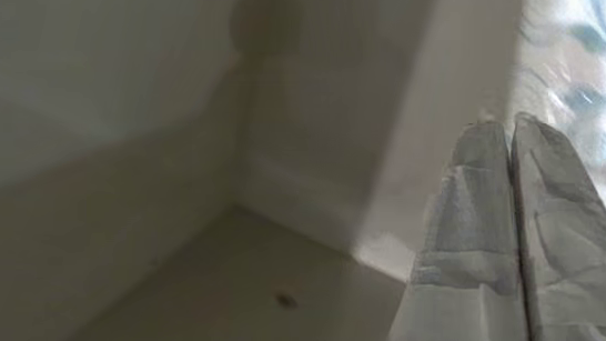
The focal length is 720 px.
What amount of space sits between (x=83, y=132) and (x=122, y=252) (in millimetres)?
57

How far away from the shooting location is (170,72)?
0.846 ft

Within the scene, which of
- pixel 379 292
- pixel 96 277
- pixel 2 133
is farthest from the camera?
pixel 379 292

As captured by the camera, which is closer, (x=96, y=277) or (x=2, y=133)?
(x=2, y=133)

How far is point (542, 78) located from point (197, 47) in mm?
122

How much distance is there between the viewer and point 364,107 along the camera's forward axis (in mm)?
321

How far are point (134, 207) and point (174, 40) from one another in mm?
59

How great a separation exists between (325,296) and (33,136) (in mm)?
136

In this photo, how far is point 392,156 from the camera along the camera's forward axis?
32.3 centimetres

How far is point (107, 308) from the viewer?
27.1 cm

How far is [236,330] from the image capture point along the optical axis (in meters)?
0.274

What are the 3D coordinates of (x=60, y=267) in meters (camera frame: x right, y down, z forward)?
(-0.072, 0.030, 0.239)

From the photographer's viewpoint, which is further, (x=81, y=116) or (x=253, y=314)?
(x=253, y=314)

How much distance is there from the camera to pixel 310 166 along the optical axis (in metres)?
0.339

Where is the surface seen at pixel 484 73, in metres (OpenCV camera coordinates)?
(0.075, -0.040, 0.293)

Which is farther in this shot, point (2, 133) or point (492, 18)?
point (492, 18)

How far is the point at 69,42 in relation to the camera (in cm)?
20.8

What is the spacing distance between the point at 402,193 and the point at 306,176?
0.150 ft

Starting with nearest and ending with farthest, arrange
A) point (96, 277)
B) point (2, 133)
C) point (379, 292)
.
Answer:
point (2, 133) < point (96, 277) < point (379, 292)

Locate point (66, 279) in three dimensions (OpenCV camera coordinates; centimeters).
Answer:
(-7.2, 3.4, 24.3)

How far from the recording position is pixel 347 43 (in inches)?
12.35

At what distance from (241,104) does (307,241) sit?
2.64 inches

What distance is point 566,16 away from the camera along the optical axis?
219mm
